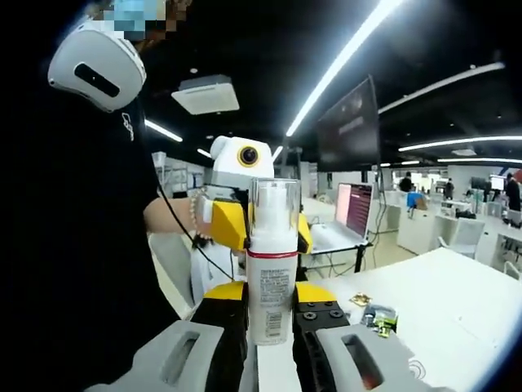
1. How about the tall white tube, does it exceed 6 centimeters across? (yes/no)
No.
